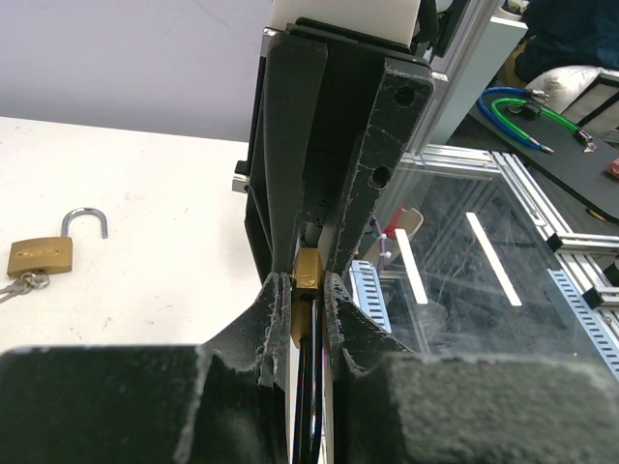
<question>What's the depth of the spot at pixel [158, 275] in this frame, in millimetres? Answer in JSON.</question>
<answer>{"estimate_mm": 509}</answer>
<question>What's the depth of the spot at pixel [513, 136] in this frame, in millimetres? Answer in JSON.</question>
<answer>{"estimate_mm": 1029}</answer>
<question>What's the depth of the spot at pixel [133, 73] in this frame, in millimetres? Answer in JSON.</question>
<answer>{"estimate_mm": 677}</answer>
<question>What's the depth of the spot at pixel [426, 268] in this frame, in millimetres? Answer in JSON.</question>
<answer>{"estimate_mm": 626}</answer>
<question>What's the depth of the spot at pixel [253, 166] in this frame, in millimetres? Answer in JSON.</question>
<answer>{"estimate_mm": 183}</answer>
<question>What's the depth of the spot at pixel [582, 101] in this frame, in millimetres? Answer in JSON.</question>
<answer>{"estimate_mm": 1456}</answer>
